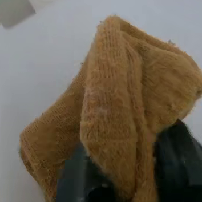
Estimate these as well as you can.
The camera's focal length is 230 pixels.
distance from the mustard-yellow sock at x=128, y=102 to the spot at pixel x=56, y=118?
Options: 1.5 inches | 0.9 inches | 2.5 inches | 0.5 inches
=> 1.5 inches
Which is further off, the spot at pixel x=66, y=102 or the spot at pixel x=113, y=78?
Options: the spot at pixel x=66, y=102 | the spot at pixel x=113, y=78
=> the spot at pixel x=66, y=102
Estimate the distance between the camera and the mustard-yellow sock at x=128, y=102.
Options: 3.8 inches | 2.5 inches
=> 2.5 inches
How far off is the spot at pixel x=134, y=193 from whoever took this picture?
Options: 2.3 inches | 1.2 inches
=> 2.3 inches
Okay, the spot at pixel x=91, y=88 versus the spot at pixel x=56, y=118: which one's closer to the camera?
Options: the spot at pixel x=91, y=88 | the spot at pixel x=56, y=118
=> the spot at pixel x=91, y=88
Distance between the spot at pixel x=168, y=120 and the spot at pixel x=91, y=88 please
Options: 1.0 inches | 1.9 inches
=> 1.0 inches
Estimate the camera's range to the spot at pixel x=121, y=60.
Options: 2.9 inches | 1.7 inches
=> 2.9 inches
